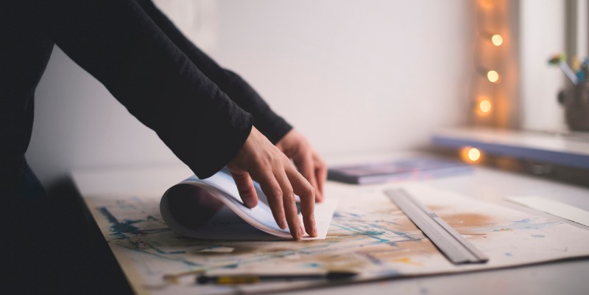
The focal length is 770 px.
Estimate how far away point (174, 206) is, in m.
0.939
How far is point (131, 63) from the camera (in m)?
0.845
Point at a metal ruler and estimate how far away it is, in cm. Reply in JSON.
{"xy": [436, 229], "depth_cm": 92.5}
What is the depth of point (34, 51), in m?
0.929
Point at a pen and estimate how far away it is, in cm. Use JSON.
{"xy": [272, 277], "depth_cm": 75.8}
